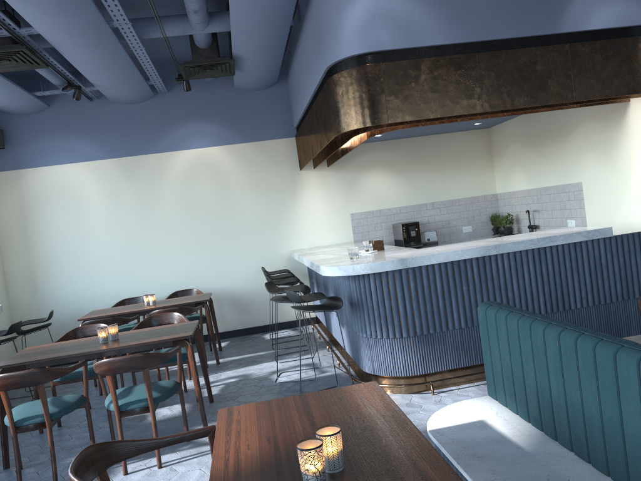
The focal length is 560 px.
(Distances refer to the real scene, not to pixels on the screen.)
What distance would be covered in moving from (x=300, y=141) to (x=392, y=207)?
1.74 m

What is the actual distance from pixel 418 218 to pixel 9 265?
567 centimetres

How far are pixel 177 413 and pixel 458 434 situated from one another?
3.02 metres

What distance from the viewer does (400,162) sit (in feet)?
26.6

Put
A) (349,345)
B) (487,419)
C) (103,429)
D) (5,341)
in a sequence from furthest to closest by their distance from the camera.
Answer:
1. (5,341)
2. (349,345)
3. (103,429)
4. (487,419)

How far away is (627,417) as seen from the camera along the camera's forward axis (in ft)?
5.97

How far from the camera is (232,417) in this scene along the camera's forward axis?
2.26 m

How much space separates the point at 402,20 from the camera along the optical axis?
4584 millimetres

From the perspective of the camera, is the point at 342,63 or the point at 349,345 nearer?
the point at 342,63

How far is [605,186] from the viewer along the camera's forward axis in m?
5.85

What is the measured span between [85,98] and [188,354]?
4.77 metres

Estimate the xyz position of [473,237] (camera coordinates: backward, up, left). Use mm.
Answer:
(-8194, 42, -2259)

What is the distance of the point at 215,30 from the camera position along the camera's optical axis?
18.9ft

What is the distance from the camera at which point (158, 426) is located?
14.8 ft

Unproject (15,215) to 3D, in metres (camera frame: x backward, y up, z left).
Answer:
(-7.39, 0.33, 4.06)

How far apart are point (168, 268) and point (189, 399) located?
288 cm

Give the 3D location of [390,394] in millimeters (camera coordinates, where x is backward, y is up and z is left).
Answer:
(-4521, -1257, -573)

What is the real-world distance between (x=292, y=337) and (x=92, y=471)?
526 centimetres

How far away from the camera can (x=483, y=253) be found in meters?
4.46

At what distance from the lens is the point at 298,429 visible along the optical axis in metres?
2.02

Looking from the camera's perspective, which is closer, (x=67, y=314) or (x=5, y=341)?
(x=5, y=341)

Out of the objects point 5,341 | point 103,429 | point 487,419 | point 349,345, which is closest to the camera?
point 487,419

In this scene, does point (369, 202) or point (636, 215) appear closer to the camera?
point (636, 215)
